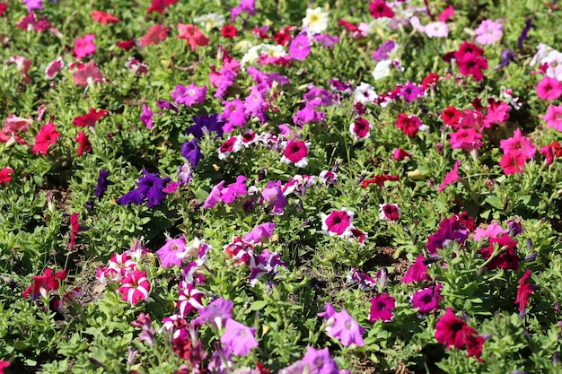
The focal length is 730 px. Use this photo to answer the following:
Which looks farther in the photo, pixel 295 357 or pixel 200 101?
pixel 200 101

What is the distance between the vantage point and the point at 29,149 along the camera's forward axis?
5070mm

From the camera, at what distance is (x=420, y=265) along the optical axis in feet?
12.3

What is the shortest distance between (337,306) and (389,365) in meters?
0.44

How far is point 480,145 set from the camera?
4785mm

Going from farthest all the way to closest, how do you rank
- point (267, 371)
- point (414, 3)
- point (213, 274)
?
1. point (414, 3)
2. point (213, 274)
3. point (267, 371)

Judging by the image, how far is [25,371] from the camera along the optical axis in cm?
371

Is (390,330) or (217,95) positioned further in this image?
(217,95)

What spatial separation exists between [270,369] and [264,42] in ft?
10.8

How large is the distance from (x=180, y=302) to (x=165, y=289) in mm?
250

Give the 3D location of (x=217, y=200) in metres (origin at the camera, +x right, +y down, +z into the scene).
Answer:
(-0.37, 0.08, 4.31)

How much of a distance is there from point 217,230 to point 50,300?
3.29ft

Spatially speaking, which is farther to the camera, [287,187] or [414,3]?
[414,3]

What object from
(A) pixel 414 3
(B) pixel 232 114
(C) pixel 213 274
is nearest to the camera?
(C) pixel 213 274

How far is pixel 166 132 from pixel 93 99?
736mm

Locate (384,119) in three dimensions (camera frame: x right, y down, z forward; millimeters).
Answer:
(730, -474, 5156)

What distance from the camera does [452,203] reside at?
4543 mm

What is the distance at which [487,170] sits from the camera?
15.5 ft

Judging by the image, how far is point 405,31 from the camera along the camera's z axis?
6.26m

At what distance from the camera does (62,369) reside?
3.58 metres

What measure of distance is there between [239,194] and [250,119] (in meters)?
0.89

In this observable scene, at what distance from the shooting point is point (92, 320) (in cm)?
384

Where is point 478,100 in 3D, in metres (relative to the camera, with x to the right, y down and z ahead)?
(1.35, -0.60, 5.00)
